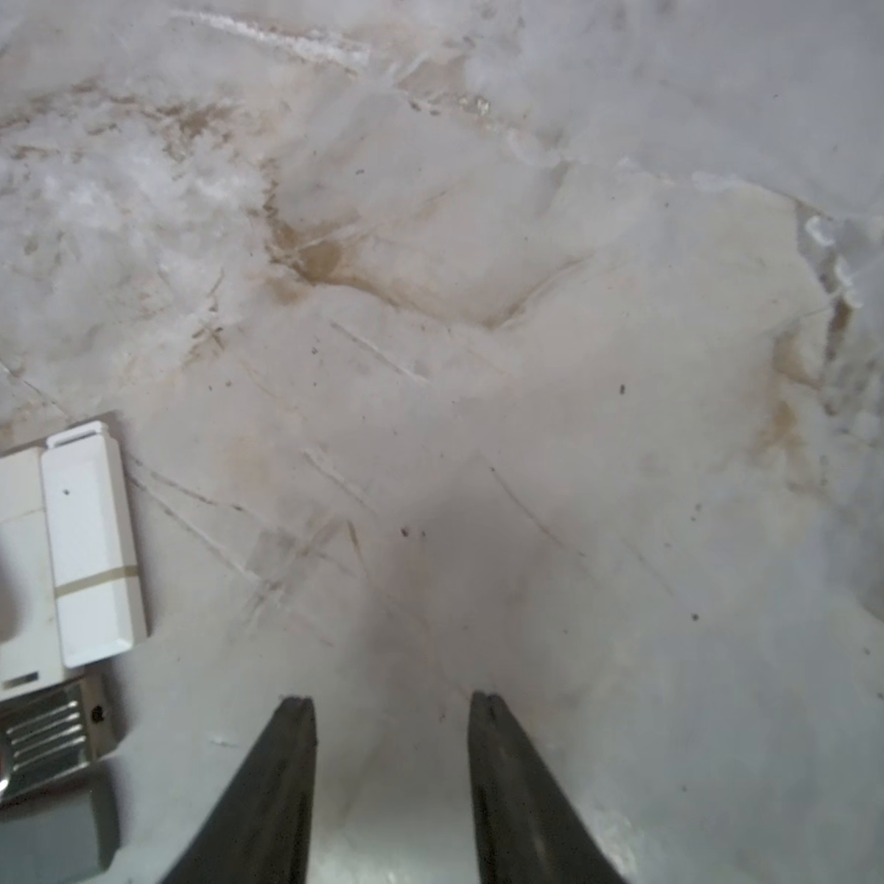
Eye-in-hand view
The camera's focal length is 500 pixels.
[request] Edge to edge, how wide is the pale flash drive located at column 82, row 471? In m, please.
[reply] Around 0.020 m.
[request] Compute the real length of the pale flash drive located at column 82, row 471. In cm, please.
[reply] Around 5.6 cm.
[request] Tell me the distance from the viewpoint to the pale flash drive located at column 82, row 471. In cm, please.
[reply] Around 12.7 cm.
